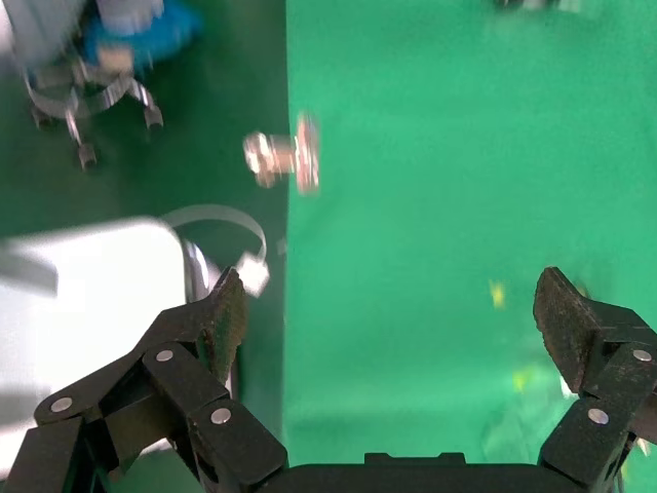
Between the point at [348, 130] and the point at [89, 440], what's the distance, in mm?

362 mm

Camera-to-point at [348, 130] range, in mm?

414 mm

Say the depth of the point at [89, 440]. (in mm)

89 mm

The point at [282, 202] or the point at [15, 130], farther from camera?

the point at [15, 130]

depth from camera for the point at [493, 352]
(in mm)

341 mm

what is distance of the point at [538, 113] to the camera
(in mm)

398 mm

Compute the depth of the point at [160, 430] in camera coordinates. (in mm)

102 mm

